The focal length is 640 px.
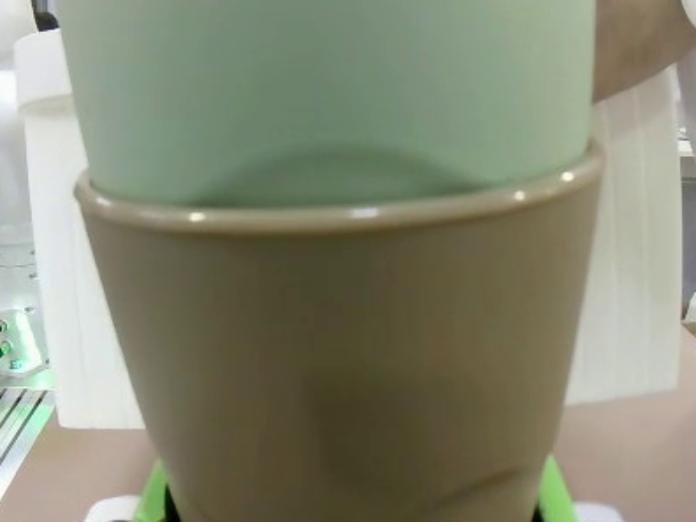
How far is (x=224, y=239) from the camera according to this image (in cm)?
6.1

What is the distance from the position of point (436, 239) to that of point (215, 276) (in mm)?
23

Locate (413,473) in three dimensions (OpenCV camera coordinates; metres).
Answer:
(0.008, 0.026, 0.075)

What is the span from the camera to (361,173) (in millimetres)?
61

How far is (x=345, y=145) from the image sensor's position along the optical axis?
0.060 metres

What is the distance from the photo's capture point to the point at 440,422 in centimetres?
7.2

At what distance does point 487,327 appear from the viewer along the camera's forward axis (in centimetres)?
6.8

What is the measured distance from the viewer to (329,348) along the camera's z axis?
6.5 centimetres

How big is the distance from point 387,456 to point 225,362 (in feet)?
0.073

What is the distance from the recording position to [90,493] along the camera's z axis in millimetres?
383

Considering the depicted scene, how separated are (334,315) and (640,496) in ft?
1.315

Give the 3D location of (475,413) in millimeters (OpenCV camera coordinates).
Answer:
(15, 18, 73)

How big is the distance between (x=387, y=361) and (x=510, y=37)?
0.036 m

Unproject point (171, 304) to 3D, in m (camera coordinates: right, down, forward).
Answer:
(-0.019, 0.005, 0.067)

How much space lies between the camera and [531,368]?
0.076 m

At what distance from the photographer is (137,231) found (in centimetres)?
6.5

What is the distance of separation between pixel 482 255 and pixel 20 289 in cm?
82.0
